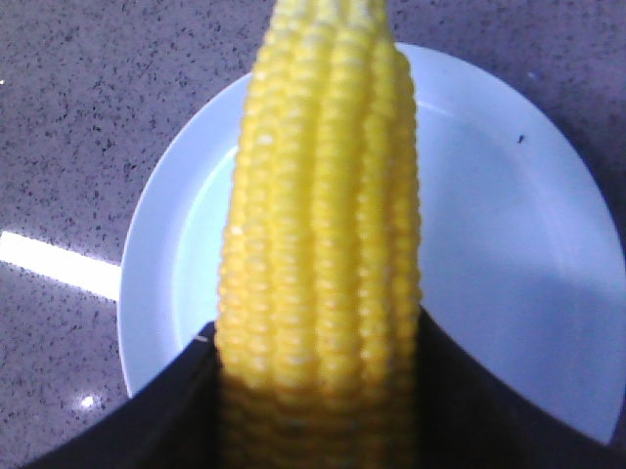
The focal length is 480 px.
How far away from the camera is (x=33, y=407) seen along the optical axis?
24.1 cm

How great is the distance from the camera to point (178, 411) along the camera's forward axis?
7.2cm

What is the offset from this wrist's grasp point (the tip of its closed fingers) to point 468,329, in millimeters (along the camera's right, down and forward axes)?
(50, 4, 46)

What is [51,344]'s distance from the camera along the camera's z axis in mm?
242

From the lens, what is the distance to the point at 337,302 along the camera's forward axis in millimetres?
83

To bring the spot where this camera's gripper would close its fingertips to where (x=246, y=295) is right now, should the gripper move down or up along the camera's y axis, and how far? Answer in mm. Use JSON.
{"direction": "up", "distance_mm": 19}

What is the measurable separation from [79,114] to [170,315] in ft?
0.41

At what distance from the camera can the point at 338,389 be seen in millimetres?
81

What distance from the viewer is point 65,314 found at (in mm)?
241

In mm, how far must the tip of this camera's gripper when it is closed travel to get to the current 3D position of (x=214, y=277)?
100

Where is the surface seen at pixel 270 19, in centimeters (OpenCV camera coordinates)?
(-1.8, -9.2, 21.8)

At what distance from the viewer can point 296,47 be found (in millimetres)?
94

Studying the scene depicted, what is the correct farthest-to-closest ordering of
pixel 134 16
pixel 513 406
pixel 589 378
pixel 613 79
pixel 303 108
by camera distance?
1. pixel 134 16
2. pixel 613 79
3. pixel 589 378
4. pixel 303 108
5. pixel 513 406

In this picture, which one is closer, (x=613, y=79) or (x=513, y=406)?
(x=513, y=406)

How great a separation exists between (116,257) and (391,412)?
0.19 meters

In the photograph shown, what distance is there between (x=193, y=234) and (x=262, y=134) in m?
0.13

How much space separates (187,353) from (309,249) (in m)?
0.03

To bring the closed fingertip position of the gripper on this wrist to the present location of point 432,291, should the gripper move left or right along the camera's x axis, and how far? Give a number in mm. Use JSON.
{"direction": "right", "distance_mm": 40}

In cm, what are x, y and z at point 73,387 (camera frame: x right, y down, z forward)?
(-11.3, 7.9, 23.2)

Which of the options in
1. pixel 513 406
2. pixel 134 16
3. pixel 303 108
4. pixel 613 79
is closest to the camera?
pixel 513 406

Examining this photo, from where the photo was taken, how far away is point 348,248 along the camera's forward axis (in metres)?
0.09

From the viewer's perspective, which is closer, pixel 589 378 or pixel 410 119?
pixel 410 119

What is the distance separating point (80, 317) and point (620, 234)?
23.0 centimetres

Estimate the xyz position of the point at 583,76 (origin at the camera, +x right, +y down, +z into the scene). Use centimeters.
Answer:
(9.2, -4.9, 16.4)

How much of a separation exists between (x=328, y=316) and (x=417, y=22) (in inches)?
5.82

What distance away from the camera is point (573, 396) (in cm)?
14.2

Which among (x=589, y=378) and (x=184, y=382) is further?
(x=589, y=378)
